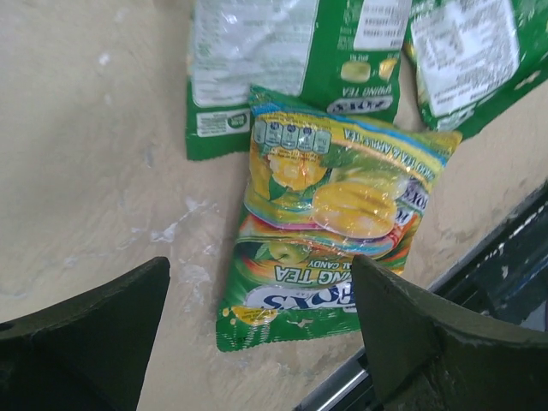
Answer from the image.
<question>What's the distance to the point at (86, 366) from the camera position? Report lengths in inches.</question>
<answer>3.3 inches</answer>
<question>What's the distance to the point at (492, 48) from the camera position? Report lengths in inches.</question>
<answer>8.0 inches</answer>
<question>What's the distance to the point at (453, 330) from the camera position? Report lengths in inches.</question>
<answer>2.7 inches</answer>
